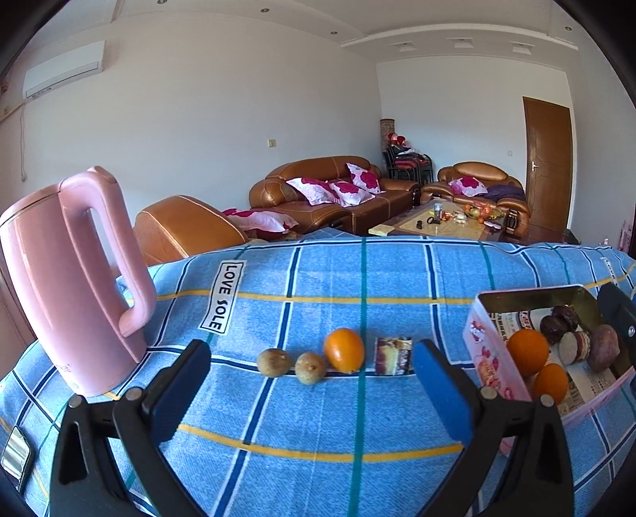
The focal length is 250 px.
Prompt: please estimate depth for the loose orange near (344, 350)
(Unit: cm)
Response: 19.3 centimetres.

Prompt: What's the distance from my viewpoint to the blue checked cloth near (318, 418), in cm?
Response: 15.9 centimetres.

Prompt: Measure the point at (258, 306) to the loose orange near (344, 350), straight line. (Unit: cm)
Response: 10.9 centimetres.

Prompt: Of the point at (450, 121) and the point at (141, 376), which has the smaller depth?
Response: The point at (141, 376).

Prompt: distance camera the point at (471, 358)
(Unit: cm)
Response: 18.2 centimetres.

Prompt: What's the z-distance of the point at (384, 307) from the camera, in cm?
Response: 24.1 centimetres.

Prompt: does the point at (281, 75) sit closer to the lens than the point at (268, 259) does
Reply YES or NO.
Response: NO.

